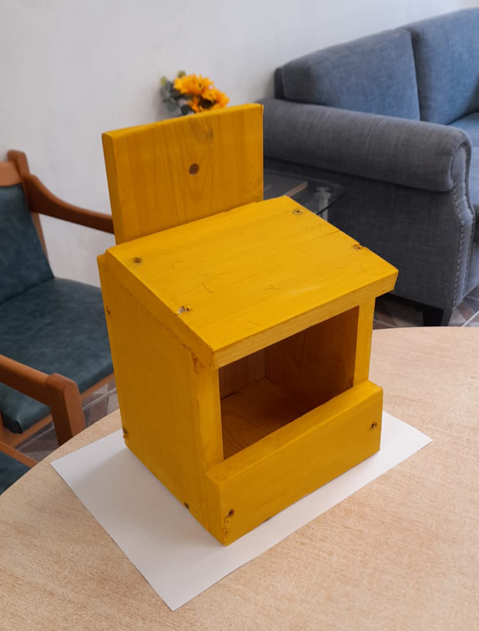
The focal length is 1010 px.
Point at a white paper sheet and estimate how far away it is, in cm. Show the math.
Position in the image: (181, 532)
Edges: (80, 535), (427, 440)
Size in pixels = sqrt((427 - 80)^2 + (535 - 440)^2) = 360 px
Actual size: about 31.0 cm
Depth = focal length * actual size / size in pixels = 1010 * 31.0 / 360 = 87.0 cm
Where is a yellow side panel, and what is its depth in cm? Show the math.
Position in the image: (163, 397)
Edges: (102, 257), (208, 526)
Size in pixels = sqrt((208 - 102)^2 + (526 - 257)^2) = 289 px
Actual size: about 24.2 cm
Depth = focal length * actual size / size in pixels = 1010 * 24.2 / 289 = 84.6 cm
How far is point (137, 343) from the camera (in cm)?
85.2
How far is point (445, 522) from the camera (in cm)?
85.2
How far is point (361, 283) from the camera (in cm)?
81.6
